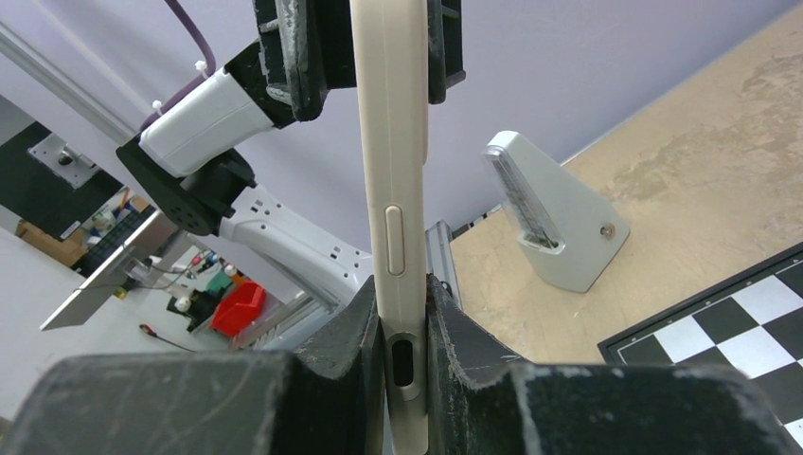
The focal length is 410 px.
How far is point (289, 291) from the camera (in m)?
1.162
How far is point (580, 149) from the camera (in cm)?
73.4
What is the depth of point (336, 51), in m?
0.166
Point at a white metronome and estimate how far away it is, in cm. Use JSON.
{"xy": [573, 236], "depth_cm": 46.7}
